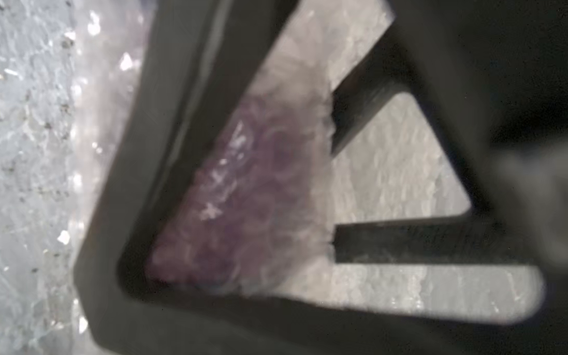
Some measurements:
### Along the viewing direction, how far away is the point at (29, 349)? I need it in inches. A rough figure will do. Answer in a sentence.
The estimated depth of the point at (29, 349) from the camera is 3 in.

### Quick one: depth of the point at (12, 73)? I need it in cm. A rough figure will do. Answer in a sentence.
Measured from the camera, the point at (12, 73) is 8 cm away.

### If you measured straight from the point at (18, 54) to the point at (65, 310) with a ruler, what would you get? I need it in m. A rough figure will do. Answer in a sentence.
The point at (18, 54) and the point at (65, 310) are 0.07 m apart.

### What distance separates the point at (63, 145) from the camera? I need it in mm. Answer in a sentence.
The depth of the point at (63, 145) is 89 mm.

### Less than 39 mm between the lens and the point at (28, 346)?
No

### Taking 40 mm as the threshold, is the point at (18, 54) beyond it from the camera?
Yes

